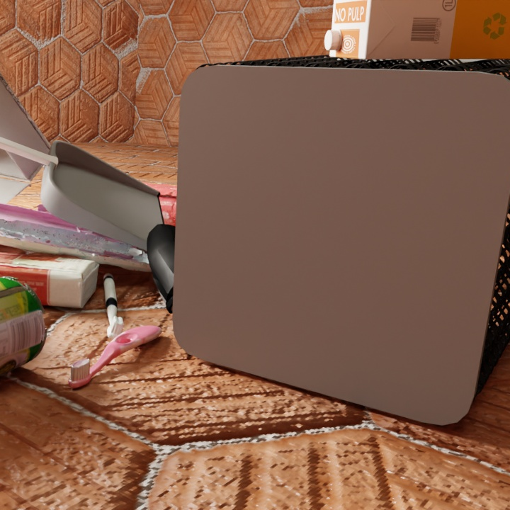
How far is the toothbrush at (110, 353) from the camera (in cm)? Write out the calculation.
Edges: (68, 385), (156, 326)
Physical size across the view ≈ 8.1 cm
Size in pixels = √((156 − 68)² + (385 − 326)²) = 106 px
Focal length ≈ 650 px
Depth = focal length × physical size ÷ size in pixels = 650 × 8.1 ÷ 106 = 49.7 cm
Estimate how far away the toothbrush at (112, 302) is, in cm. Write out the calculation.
Edges: (109, 273), (114, 338)
Physical size across the view ≈ 6.1 cm
Size in pixels = √((114 − 109)² + (338 − 273)²) = 65 px
Depth = focal length × physical size ÷ size in pixels = 650 × 6.1 ÷ 65 = 61.0 cm
